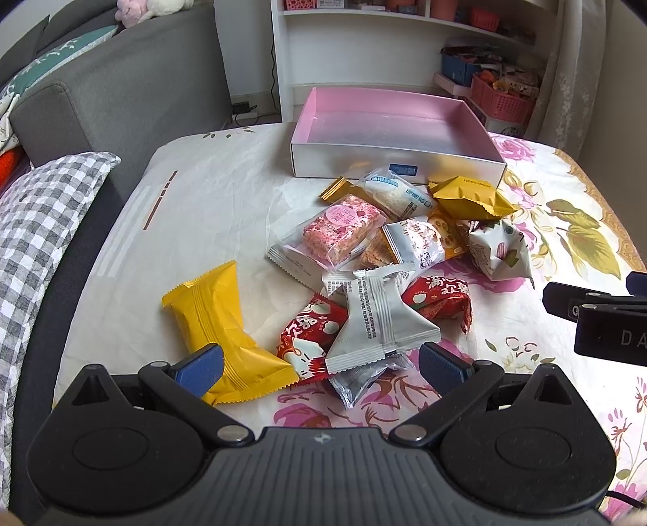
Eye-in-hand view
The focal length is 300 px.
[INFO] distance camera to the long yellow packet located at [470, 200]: 21.4 cm.
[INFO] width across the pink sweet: 3.9 cm.
